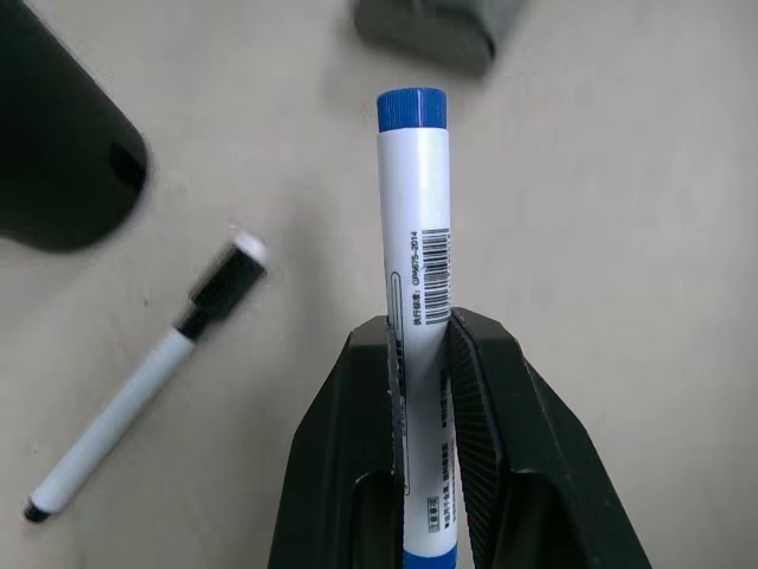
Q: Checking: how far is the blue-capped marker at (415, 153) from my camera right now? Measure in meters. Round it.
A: 0.09 meters
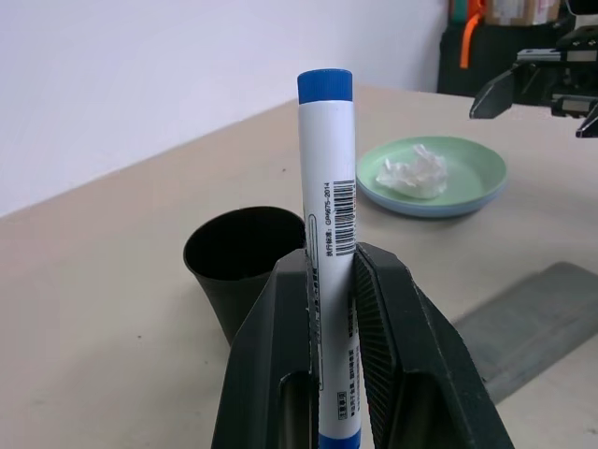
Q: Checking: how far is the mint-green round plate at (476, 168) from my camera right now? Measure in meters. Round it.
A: 0.48 meters
